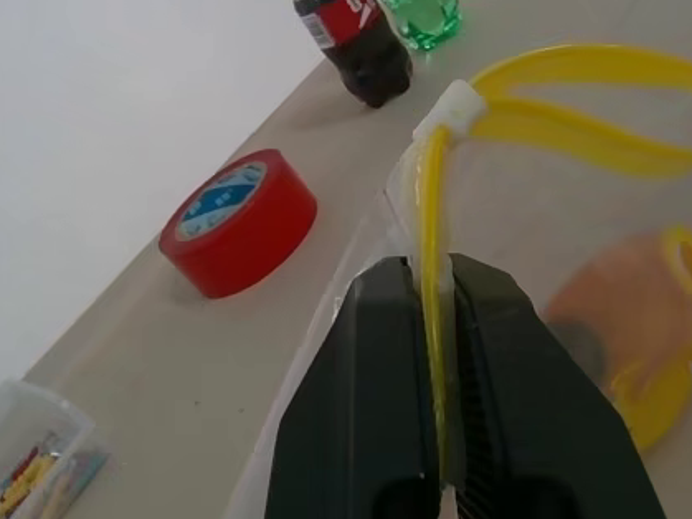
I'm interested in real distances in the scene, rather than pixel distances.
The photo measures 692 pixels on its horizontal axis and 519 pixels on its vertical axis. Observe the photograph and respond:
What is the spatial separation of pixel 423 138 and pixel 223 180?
16.15 inches

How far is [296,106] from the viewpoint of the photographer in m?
0.659

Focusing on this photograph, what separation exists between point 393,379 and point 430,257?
0.072 feet

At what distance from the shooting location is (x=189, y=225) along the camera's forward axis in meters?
0.459

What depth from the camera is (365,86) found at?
520mm

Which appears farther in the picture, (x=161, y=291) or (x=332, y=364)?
(x=161, y=291)

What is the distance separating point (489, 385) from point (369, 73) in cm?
47.4

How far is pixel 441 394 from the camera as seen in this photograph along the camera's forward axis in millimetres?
75

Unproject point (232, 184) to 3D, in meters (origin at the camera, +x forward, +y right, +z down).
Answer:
(0.472, -0.082, -0.055)

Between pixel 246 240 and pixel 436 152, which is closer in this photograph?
pixel 436 152

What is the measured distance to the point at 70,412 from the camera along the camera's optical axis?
0.391 metres

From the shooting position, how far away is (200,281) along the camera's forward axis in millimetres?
444

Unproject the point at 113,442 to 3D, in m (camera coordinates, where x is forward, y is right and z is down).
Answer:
(0.389, -0.135, 0.106)

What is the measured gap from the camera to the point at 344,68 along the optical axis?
0.513m

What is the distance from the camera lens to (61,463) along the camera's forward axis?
363mm

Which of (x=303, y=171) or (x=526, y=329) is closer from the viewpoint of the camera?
(x=526, y=329)

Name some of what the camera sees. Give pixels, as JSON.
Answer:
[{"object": "orange snack", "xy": [623, 296]}, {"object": "strip", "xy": [610, 123]}]
